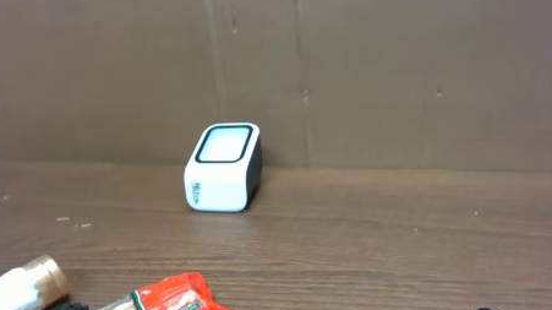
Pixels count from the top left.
Does the white barcode scanner at (224, 163) measure less than 0.05 m from side to side? Answer: No.
